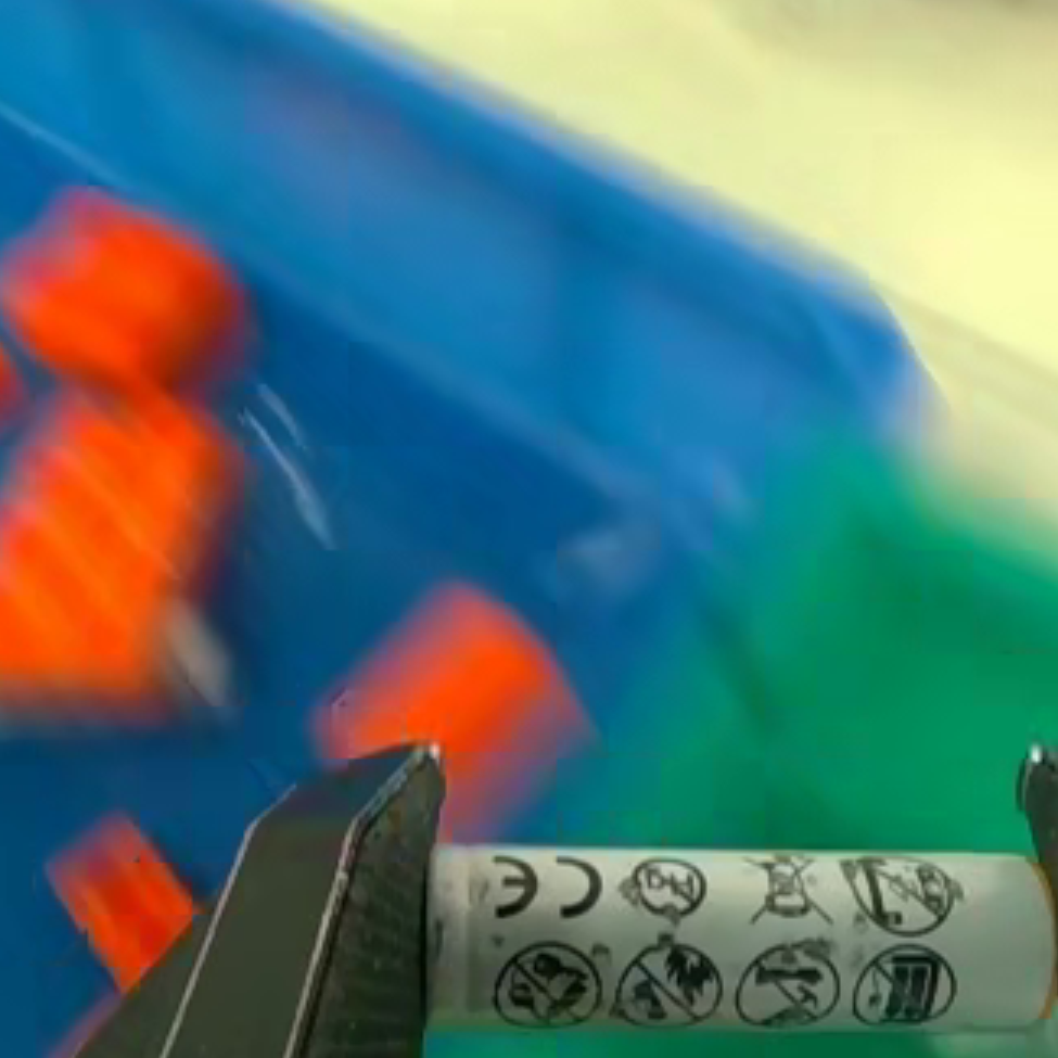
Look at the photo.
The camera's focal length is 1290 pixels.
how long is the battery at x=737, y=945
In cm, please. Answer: 4.6
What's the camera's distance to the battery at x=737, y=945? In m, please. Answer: 0.094
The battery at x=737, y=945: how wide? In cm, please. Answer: 1.3
